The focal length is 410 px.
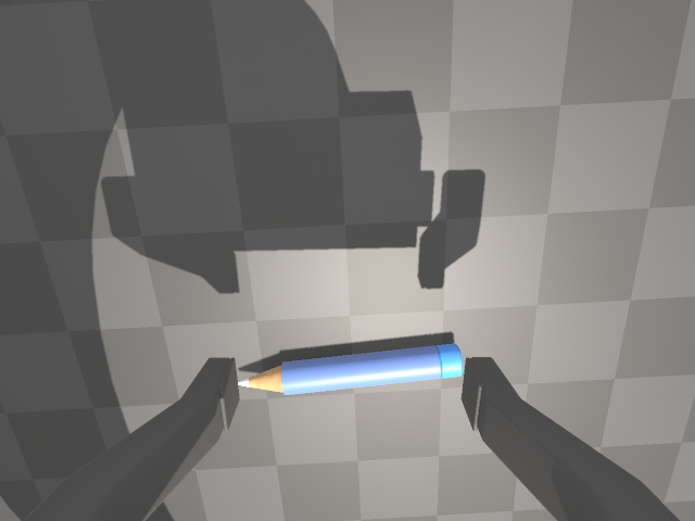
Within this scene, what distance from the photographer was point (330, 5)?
0.16 meters

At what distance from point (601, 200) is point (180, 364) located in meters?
0.22

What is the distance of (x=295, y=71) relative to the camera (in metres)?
0.17

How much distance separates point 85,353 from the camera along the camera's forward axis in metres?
0.21

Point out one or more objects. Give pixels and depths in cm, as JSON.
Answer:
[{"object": "marker", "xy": [361, 370], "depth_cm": 20.1}]

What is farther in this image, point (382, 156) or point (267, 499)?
point (267, 499)

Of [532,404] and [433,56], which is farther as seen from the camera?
[532,404]

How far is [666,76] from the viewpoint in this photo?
0.566 feet

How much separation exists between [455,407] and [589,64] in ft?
0.58

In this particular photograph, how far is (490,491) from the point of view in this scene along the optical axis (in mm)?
250

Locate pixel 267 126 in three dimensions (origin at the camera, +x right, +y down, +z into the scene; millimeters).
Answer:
(-34, -57, 176)

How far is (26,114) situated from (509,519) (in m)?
0.34

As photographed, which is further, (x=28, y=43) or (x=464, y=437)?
(x=464, y=437)

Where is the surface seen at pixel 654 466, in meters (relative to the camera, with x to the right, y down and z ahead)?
(0.184, 0.123, 0.246)

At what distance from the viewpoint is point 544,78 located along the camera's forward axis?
172mm

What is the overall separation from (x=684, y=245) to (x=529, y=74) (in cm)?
11.6

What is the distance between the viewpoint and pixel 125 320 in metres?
0.21

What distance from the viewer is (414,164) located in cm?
18.3
